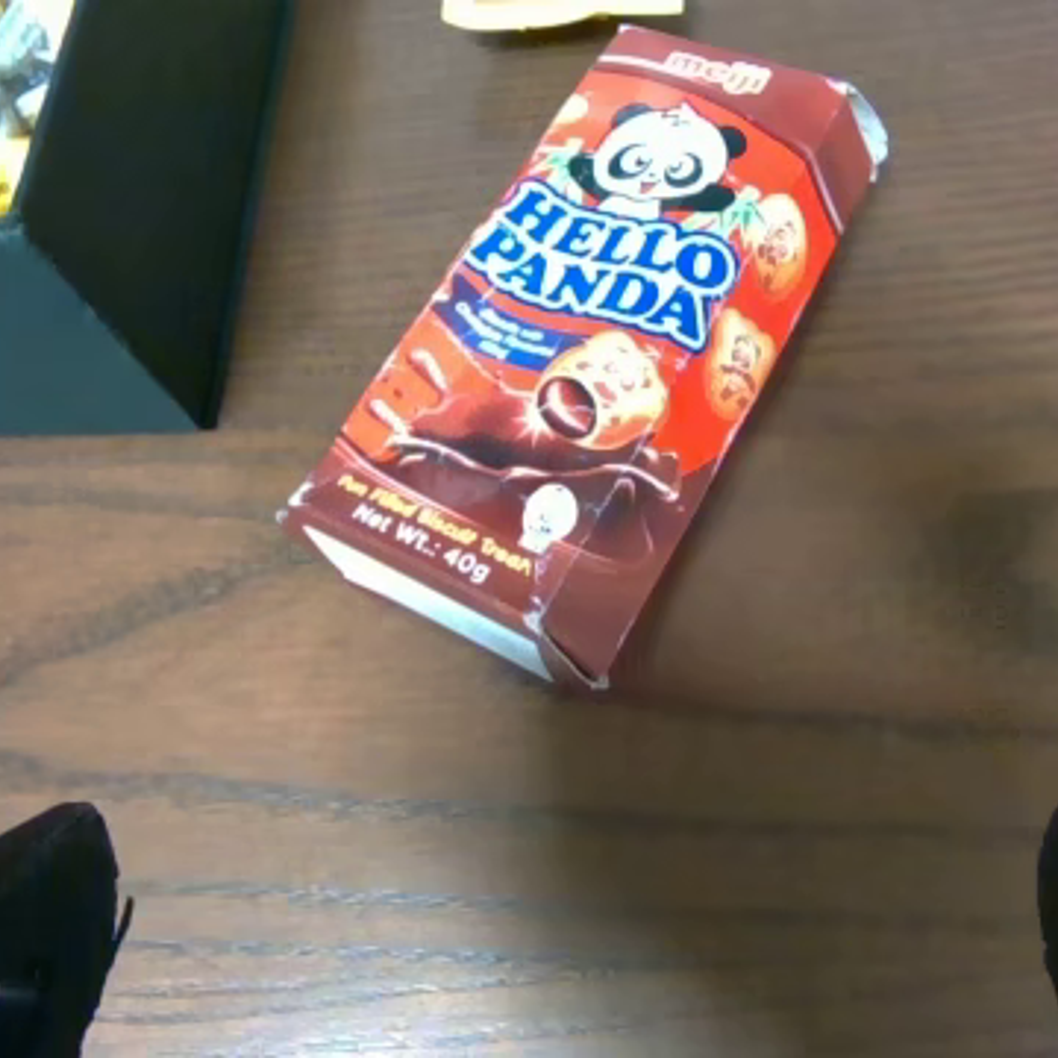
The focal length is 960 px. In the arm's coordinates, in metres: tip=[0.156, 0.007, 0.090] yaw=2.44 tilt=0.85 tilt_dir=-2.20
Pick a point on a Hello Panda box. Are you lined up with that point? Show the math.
Hello Panda box: pixel (501, 495)
Going straight down, the gripper lands at: (607, 911)
Error right in the image: about -0.016 m
Error up in the image: about 0.070 m
Image right, in the arm's axes = (cos(yaw), sin(yaw)) = (cos(2.44), sin(2.44)) = (-0.764, 0.645)
Image up, in the arm's axes = (-sin(yaw), cos(yaw)) = (-0.645, -0.764)
Move = error right * image right + error up * image up = -0.016 * (-0.764, 0.645) + 0.070 * (-0.645, -0.764) = (-0.033, -0.064) m
Target = tip + move = (0.156, 0.007) + (-0.033, -0.064) = (0.123, -0.057) m
Distance to move = sqrt((-0.033)^2 + (-0.064)^2) = 0.072 m
Lined up (within 0.02 m)? 0.072 >= 0.02, so no
